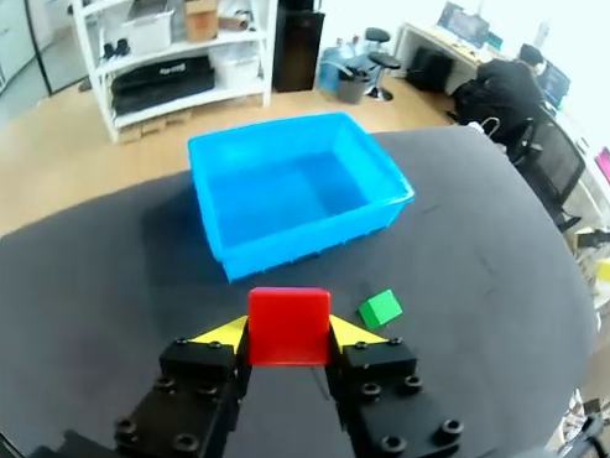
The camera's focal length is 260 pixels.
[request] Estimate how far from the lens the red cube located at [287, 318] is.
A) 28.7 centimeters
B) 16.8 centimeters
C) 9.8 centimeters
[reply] C
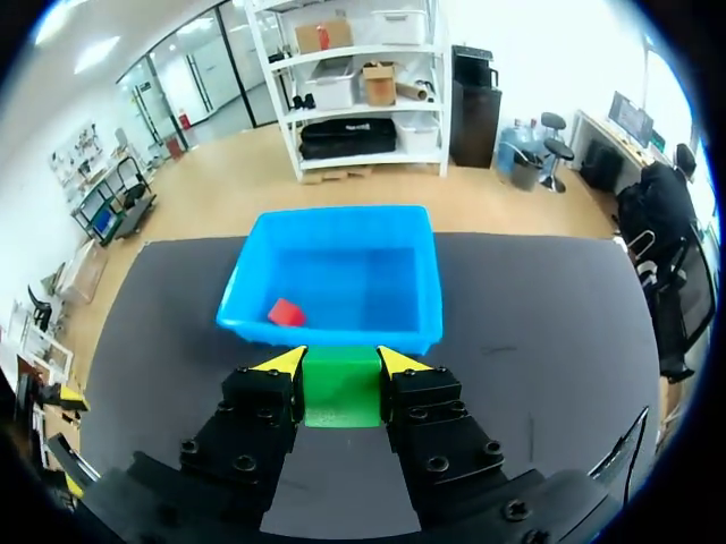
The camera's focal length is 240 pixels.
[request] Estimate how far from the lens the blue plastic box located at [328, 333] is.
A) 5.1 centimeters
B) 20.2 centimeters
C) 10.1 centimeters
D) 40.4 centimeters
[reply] B
